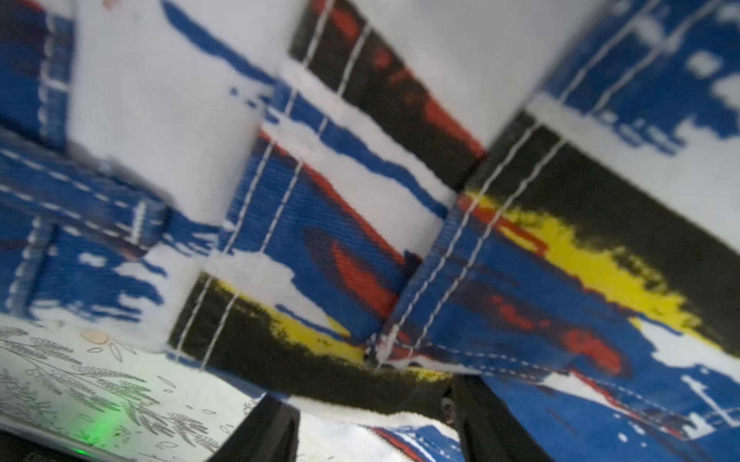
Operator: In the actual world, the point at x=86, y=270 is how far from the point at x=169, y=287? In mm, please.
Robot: 18 millimeters
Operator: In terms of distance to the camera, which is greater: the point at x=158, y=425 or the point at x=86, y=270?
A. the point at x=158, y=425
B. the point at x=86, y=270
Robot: A
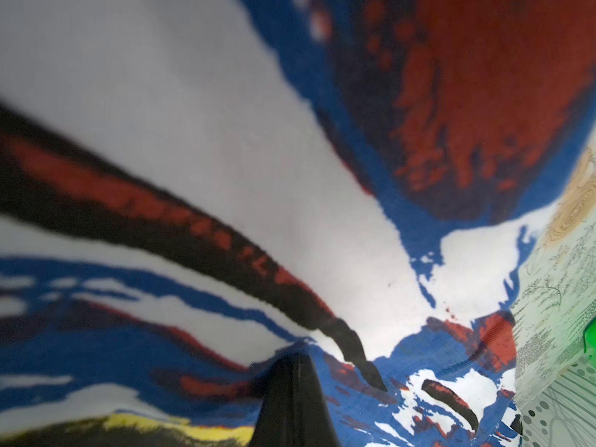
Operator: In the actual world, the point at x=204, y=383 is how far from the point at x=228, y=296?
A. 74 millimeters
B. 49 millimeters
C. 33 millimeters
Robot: C
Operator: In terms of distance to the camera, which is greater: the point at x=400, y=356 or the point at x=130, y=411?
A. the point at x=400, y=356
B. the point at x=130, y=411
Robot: A
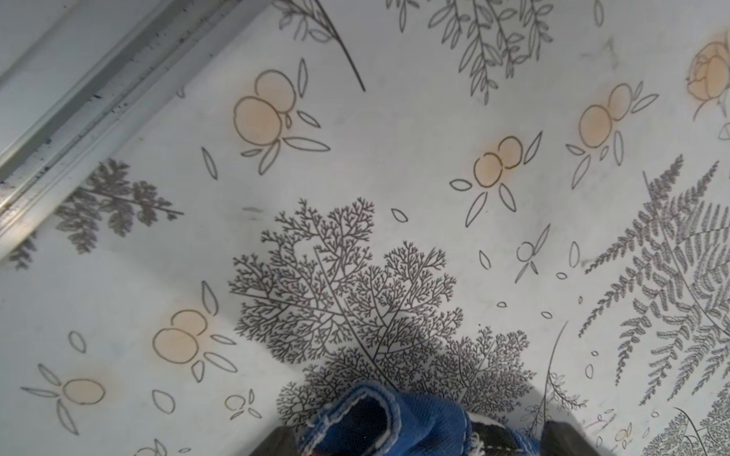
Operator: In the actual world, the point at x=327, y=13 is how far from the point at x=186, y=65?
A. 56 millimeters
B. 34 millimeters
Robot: B
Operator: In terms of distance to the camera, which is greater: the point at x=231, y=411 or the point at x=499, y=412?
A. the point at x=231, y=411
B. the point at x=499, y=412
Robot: B
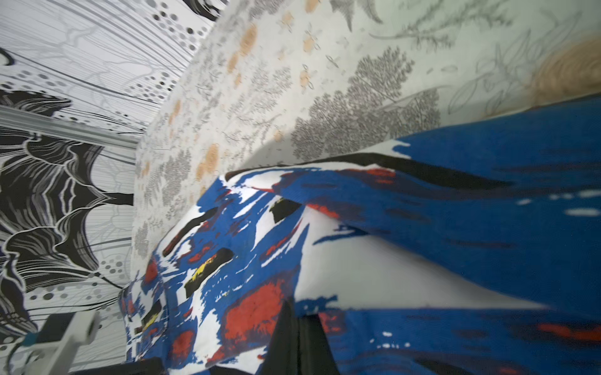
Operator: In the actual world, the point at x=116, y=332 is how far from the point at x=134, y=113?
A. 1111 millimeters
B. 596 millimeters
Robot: B
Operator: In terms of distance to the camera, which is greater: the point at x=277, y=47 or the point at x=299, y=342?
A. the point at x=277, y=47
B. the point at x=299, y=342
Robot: A
